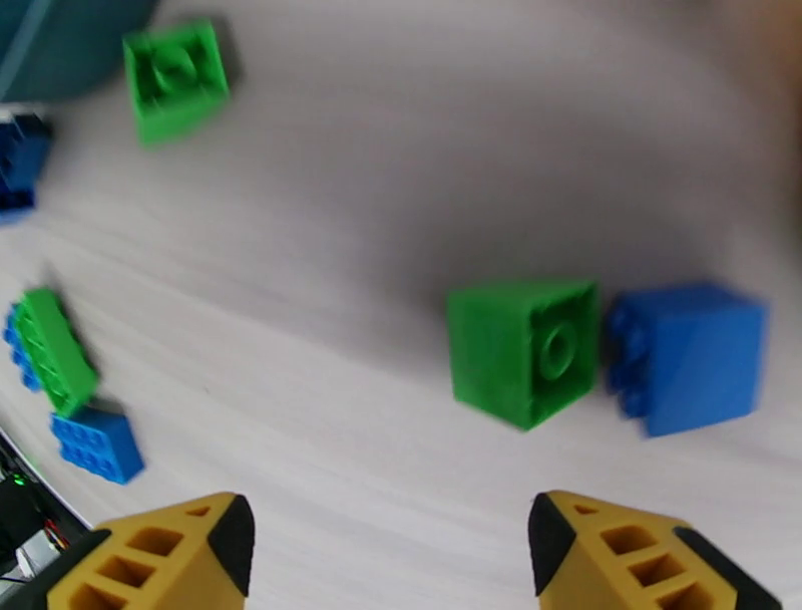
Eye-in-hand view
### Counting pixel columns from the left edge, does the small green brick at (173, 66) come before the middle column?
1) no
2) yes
2)

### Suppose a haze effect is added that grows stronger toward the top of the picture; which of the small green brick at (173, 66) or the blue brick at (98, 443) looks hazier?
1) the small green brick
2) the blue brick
1)

